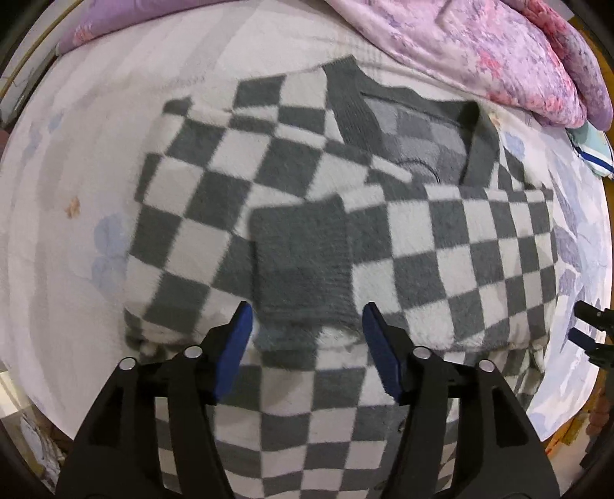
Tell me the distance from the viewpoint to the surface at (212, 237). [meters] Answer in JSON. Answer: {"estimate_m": 0.182}
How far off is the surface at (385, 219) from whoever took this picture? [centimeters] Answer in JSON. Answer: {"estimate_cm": 20.0}
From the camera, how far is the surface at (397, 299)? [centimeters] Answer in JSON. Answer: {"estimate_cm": 19.4}
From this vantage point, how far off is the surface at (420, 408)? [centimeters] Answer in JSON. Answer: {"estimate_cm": 4.4}
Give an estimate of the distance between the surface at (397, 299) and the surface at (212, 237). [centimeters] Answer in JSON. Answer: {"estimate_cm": 16.7}
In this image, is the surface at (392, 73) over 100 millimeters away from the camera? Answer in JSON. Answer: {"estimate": true}
